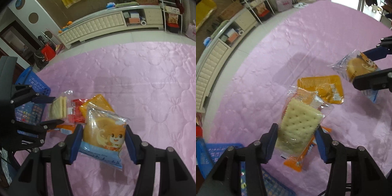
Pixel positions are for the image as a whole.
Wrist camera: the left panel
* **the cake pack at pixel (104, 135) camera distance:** 9.6 cm
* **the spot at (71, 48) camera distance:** 144.1 cm
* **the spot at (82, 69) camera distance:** 29.9 cm
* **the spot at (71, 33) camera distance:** 118.6 cm
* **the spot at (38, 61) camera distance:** 150.5 cm
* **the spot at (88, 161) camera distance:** 16.0 cm
